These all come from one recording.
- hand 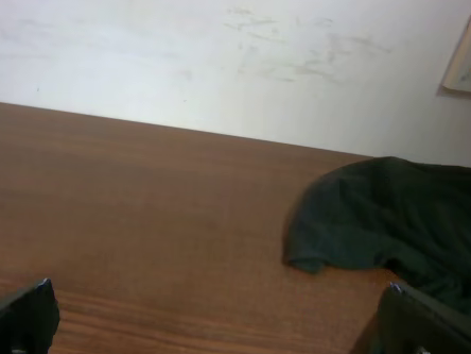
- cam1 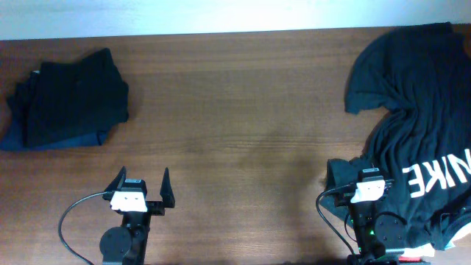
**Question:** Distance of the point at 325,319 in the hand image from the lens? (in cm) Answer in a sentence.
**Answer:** The distance between the lens and the point at 325,319 in the hand image is 31.2 cm.

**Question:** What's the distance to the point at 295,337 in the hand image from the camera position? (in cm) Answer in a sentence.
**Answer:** In camera coordinates, the point at 295,337 in the hand image has a depth of 29.1 cm.

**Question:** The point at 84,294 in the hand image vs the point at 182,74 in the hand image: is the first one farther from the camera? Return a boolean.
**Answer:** false

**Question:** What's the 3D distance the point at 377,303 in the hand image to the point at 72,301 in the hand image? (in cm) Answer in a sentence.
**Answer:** The straight-line distance between the point at 377,303 in the hand image and the point at 72,301 in the hand image is 27.8 cm.

